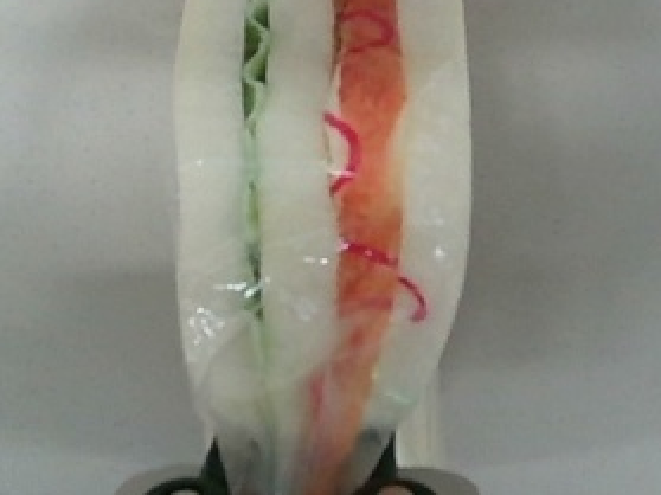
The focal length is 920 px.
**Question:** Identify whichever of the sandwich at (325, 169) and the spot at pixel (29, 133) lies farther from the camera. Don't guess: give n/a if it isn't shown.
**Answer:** The spot at pixel (29, 133).

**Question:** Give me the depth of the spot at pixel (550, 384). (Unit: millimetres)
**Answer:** 243 millimeters.

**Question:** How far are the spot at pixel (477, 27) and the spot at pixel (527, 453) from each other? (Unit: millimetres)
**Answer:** 120 millimeters.

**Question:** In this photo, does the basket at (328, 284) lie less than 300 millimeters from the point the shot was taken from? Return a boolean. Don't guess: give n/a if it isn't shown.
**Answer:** n/a

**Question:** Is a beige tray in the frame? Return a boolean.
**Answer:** False

